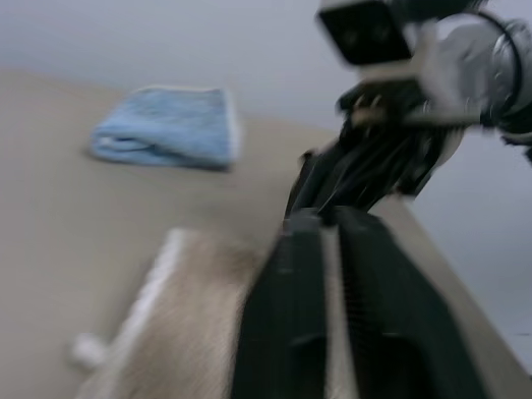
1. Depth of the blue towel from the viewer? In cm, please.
41.6 cm.
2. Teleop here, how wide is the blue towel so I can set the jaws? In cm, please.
About 13.7 cm.
